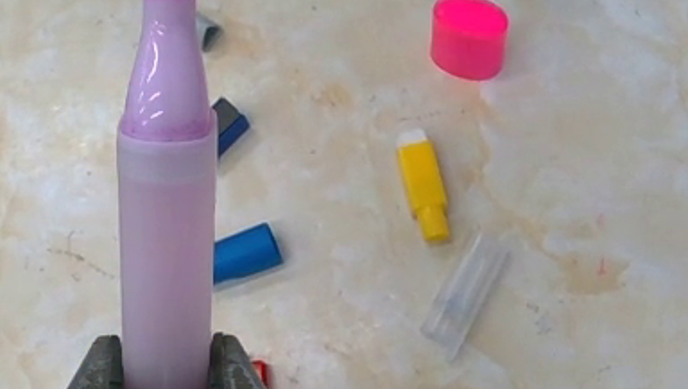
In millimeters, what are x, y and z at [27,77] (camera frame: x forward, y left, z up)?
(329, 140, 52)

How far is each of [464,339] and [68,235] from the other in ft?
0.52

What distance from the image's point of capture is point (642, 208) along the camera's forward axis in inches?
11.27

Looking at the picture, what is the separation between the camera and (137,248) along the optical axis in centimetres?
10.7

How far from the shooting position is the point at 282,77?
31.6 centimetres

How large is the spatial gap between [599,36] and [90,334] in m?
0.22

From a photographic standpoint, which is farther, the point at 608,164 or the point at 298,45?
the point at 298,45

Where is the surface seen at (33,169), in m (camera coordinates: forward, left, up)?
(0.314, 0.132, 0.011)

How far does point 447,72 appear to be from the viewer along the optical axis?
1.014 ft

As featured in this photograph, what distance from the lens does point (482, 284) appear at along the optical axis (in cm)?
27.7

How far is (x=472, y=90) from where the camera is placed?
0.31 m

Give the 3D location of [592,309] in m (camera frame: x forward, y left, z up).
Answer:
(0.277, -0.081, -0.039)

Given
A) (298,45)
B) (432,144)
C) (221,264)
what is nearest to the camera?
(221,264)

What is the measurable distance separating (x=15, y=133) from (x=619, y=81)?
0.24 meters

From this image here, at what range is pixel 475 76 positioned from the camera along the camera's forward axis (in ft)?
1.00

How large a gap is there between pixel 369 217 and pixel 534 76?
0.261ft

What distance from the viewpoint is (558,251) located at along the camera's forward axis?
11.18 inches

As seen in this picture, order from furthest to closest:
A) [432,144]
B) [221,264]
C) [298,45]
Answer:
[298,45] > [432,144] > [221,264]

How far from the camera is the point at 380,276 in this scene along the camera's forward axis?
0.29m

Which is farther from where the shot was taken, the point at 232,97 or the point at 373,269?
the point at 232,97

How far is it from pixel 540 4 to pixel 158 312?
0.24 m
